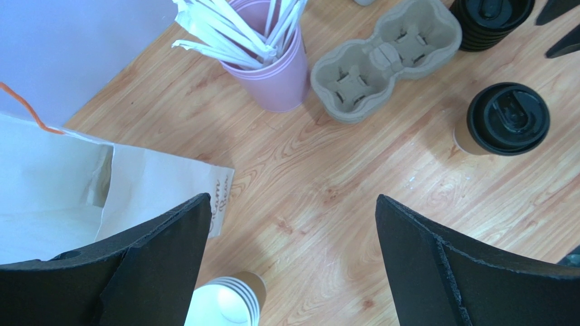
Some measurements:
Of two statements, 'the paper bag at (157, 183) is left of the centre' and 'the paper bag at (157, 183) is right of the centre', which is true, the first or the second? The first
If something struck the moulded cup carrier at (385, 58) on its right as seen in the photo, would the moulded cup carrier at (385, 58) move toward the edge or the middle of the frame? The middle
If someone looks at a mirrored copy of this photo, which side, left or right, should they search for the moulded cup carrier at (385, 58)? Left
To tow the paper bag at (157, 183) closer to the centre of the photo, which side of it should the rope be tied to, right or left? Right
